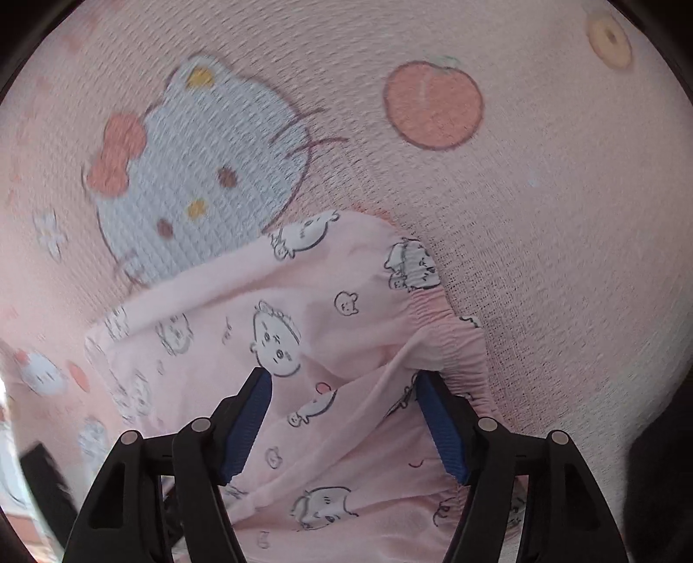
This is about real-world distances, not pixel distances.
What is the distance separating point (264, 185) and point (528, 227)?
15.7cm

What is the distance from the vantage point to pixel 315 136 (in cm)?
14.5

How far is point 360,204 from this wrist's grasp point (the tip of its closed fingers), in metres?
0.090

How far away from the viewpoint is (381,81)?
0.125 metres

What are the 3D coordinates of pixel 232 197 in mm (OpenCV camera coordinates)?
(-74, -63, 157)

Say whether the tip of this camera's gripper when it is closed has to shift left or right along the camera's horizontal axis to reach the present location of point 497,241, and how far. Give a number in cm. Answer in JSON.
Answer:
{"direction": "right", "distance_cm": 7.6}

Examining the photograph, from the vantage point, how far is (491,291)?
11.4cm

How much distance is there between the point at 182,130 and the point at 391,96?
0.448 feet

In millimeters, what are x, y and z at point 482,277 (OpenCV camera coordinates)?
(67, -7, 117)

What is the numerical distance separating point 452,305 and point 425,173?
3.04 inches

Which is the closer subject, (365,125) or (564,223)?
(564,223)

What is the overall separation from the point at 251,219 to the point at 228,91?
0.090m

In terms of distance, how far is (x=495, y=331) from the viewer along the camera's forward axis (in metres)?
0.110

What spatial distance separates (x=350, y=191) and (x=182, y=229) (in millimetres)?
121

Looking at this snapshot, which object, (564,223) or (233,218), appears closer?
(564,223)

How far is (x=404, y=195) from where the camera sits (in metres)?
0.140

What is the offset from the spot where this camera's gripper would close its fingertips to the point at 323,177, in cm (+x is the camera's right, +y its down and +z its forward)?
(-1.4, -10.7, 2.3)

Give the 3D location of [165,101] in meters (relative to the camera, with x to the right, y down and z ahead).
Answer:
(-0.117, -0.125, 0.108)

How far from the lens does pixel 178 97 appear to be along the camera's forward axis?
4.32 inches

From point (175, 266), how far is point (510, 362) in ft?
0.731

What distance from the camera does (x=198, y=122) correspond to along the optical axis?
0.413 ft

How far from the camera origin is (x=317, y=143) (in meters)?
0.147

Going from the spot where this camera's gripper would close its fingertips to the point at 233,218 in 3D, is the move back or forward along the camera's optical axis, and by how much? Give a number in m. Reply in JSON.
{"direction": "forward", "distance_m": 0.032}

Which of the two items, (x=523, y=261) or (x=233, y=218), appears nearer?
(x=523, y=261)

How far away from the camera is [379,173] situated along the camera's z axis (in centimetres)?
14.5
